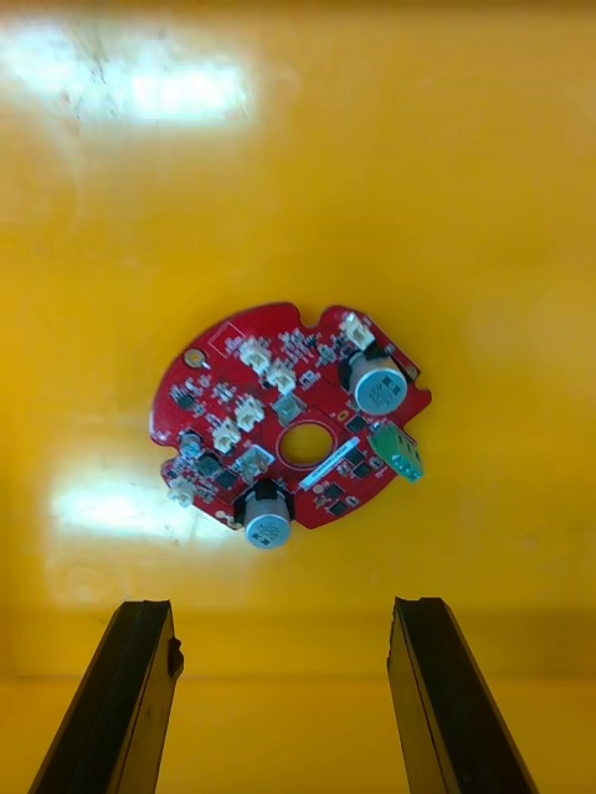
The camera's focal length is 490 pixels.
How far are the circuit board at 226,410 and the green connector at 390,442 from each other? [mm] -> Approx. 55 mm
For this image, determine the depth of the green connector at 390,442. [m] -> Approx. 0.162 m
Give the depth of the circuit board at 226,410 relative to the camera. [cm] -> Approx. 16.3 cm
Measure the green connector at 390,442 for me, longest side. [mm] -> Approx. 21 mm
